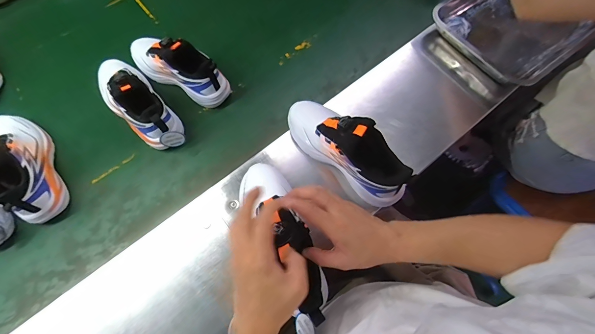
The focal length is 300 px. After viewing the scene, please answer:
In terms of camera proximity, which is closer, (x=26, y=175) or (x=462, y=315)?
(x=462, y=315)

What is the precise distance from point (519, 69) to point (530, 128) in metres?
0.133

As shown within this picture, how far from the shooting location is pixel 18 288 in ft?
1.815

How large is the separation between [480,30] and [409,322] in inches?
26.11

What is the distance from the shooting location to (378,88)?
0.632 m

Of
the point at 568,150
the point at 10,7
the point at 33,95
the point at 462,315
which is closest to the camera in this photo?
the point at 462,315

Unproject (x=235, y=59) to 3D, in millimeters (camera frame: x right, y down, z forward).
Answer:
(-152, -263, 736)

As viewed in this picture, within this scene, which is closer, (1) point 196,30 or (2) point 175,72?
(2) point 175,72

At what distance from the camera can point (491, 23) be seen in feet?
2.281

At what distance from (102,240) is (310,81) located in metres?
0.533

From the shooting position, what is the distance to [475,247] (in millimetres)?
388

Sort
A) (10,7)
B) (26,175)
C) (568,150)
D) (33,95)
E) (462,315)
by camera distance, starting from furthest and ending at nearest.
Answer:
(10,7) → (33,95) → (568,150) → (26,175) → (462,315)

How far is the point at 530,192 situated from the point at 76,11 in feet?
4.490

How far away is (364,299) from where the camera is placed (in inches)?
17.22

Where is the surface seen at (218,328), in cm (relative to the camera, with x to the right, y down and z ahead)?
(-13.0, 26.6, 49.8)

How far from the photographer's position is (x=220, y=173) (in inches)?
24.18

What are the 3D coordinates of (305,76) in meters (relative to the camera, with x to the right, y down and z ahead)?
(0.017, -0.206, 0.687)

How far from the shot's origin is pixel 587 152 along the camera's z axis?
0.588 m

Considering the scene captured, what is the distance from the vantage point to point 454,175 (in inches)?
43.87

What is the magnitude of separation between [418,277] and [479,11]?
0.622 m

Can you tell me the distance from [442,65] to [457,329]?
61.3 centimetres

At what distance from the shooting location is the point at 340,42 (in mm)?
718

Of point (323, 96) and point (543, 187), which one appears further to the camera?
point (543, 187)
